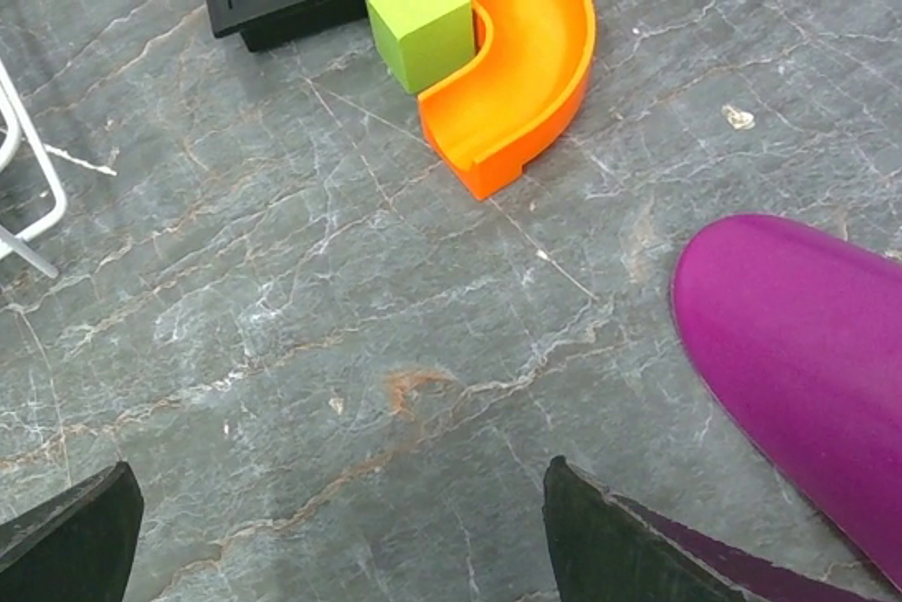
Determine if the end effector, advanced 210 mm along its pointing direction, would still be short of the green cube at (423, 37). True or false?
False.
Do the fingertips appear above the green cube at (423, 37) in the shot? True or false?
False.
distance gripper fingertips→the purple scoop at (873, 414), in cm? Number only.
11.2
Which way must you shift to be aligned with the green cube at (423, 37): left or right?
right
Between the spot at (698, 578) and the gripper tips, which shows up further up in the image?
The gripper tips.
